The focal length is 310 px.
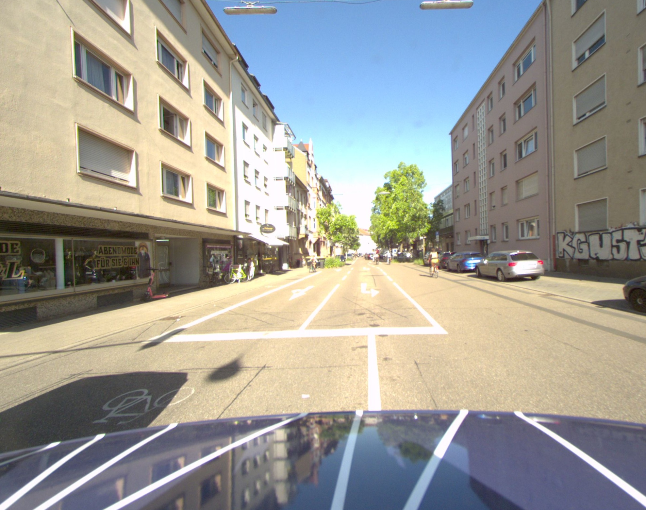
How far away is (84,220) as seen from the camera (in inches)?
395

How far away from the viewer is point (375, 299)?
10644 millimetres

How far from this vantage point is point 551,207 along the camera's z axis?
16305 mm

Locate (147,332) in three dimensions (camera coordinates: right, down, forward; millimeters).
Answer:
(-4200, 1895, 8135)

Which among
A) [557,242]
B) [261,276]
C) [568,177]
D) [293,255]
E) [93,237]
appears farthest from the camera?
[293,255]

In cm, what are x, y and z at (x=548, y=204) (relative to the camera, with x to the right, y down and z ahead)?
(1303, -292, 1640)

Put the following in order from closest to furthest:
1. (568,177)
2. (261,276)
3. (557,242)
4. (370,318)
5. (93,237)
(370,318), (93,237), (568,177), (557,242), (261,276)

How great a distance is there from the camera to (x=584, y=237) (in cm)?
1382

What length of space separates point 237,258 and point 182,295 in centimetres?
647

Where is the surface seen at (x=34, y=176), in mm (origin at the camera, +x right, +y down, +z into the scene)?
(-7209, -1993, 8830)

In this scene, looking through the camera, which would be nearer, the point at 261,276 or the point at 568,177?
the point at 568,177

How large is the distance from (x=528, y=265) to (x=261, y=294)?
12.0 meters

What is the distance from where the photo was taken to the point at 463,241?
32620 millimetres

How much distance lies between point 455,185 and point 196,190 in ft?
96.6

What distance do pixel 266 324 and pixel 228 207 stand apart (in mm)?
13585

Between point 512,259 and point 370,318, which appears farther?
point 512,259

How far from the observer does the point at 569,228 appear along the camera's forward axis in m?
14.9

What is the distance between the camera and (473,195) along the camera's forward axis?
2900cm

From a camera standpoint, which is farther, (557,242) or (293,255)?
(293,255)

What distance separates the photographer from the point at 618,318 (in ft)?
21.4

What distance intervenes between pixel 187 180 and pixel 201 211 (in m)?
1.72

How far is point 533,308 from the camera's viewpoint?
8.02 meters

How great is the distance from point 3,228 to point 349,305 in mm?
8666
